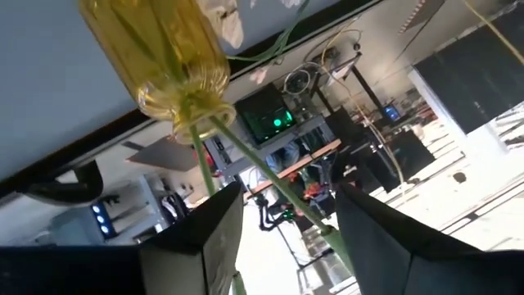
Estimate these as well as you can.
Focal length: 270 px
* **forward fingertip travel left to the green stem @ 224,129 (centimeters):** 4.3
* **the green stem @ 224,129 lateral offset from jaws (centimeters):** left 3.4
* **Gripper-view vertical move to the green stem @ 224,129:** up
